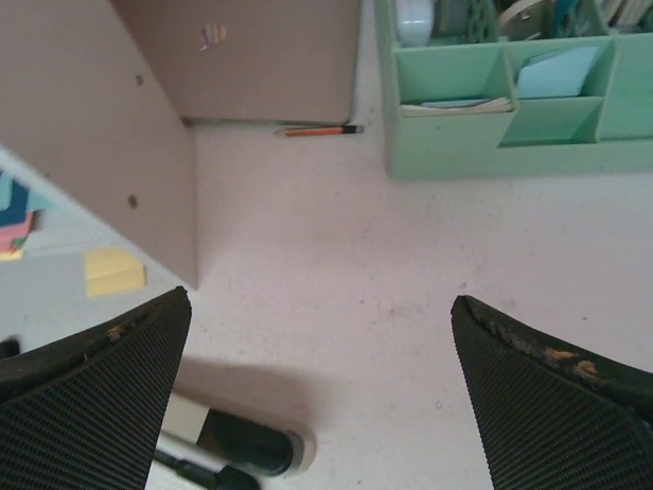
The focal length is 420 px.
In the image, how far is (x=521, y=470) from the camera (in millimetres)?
93

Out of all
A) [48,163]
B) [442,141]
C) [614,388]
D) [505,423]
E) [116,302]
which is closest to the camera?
[614,388]

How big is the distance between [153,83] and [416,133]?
0.666 feet

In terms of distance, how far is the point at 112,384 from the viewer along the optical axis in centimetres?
9.2

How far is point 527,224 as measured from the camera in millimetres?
362

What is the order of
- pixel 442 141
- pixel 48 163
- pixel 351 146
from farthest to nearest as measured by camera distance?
pixel 351 146 → pixel 442 141 → pixel 48 163

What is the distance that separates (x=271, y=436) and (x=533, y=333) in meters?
0.210

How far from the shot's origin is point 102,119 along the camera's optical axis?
0.771 ft

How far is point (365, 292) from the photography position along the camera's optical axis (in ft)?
1.145

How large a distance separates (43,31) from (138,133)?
9.1cm

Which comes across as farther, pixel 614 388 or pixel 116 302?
pixel 116 302

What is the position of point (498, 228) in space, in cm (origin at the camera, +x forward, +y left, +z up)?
(36.2, -14.9, 1.4)

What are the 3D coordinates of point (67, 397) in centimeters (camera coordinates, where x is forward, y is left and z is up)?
(7.7, 4.8, -2.8)

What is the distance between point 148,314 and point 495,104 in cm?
27.7

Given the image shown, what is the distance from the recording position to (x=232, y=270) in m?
0.363

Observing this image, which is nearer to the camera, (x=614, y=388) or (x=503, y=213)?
(x=614, y=388)

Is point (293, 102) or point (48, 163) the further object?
point (293, 102)

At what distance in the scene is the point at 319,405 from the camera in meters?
0.320

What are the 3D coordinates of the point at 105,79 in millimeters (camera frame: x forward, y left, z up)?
(244, 129, 97)

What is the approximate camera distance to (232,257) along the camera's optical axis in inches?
14.45

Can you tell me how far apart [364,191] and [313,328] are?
0.131 m

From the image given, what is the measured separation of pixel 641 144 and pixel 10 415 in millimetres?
419

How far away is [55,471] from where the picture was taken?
75 millimetres
